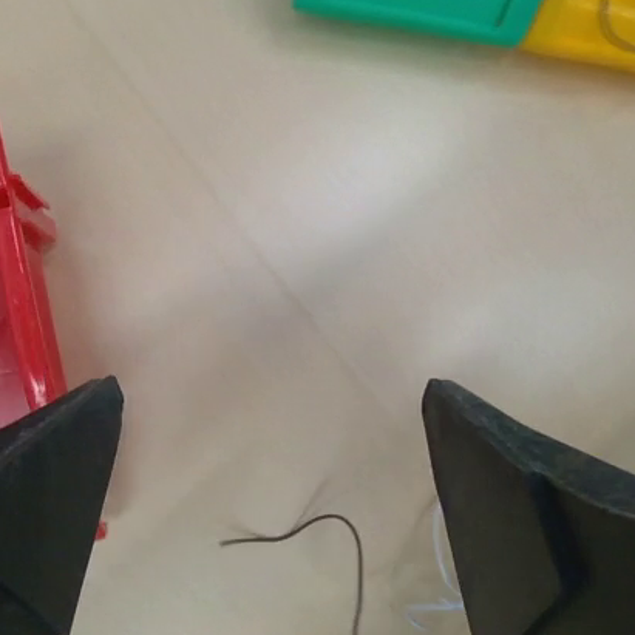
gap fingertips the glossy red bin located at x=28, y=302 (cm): 12
